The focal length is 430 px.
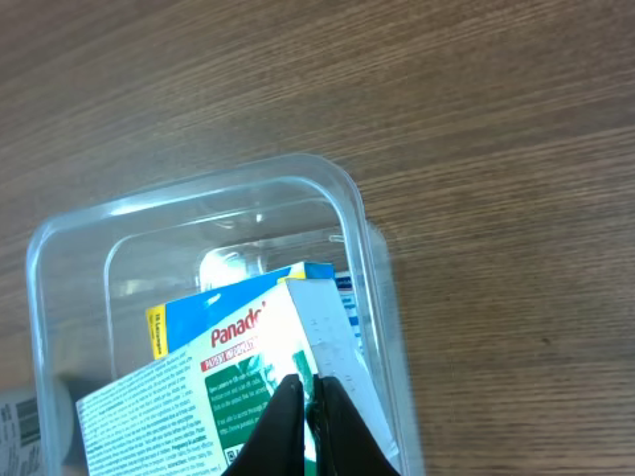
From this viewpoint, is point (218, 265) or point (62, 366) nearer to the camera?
point (218, 265)

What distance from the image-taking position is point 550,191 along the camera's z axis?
194 mm

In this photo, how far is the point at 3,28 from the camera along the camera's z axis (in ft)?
1.016

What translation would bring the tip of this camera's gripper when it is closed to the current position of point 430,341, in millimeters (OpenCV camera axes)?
(55, 16, 115)

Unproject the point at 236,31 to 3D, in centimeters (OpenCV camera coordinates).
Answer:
(-4.7, -12.0, 24.8)

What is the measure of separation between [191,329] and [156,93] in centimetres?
16.2

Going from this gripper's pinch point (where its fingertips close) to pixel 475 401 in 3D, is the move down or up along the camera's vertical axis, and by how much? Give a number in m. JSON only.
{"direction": "down", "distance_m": 0.043}

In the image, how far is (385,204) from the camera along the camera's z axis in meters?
0.218

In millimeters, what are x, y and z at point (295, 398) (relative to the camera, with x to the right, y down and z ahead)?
(-4, 29, 79)

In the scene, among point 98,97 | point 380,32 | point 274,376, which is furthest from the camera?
point 98,97

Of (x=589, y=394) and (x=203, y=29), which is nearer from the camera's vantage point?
(x=589, y=394)

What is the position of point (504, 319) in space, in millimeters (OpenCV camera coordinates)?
(87, 38, 199)

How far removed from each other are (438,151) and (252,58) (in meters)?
0.119

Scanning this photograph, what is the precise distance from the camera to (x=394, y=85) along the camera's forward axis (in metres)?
0.218

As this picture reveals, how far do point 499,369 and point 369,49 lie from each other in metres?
0.171

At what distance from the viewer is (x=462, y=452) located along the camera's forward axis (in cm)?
20.3

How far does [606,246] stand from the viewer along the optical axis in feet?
0.612

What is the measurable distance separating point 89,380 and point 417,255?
222 millimetres

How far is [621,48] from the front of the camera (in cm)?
18.7

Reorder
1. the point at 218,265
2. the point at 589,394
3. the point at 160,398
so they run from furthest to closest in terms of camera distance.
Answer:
1. the point at 218,265
2. the point at 589,394
3. the point at 160,398

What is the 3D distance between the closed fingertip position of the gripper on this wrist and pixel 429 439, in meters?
0.141

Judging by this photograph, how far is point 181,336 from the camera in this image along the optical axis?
0.180 m

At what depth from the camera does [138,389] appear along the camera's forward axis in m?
0.157

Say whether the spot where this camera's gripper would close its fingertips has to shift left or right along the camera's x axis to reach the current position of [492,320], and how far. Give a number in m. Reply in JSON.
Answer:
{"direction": "right", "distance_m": 0.082}

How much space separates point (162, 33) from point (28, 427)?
249 mm

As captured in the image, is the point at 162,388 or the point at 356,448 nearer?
the point at 356,448

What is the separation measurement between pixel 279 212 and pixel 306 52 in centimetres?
8.9
